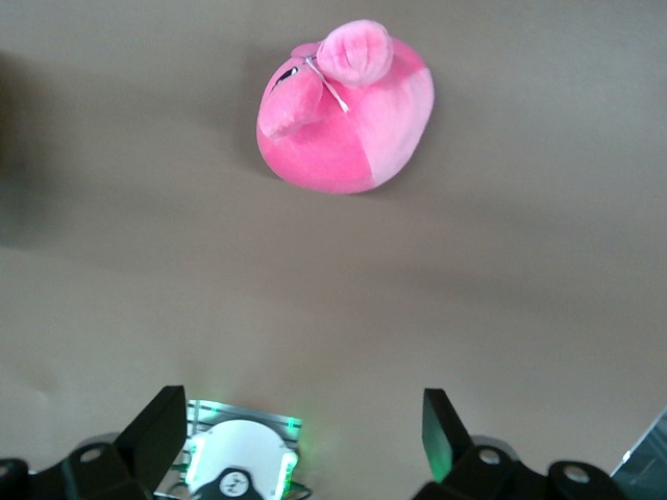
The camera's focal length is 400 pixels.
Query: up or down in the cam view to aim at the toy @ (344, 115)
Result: up
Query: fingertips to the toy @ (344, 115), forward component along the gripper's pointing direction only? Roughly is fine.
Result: 19cm
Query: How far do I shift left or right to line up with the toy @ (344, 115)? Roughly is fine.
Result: right 2cm
